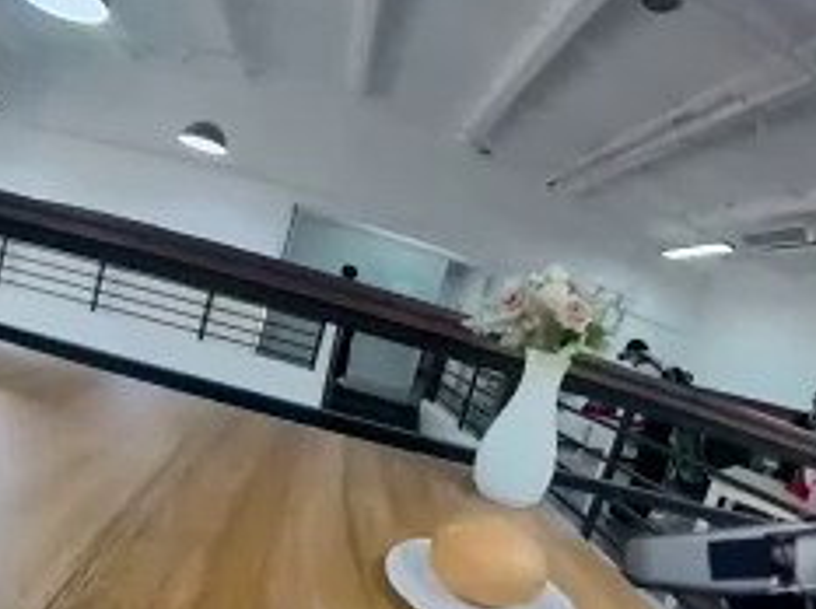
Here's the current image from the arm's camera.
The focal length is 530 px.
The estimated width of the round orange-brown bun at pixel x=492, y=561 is 8.2 centimeters.
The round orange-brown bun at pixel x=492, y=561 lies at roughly 35.8 centimeters from the camera.
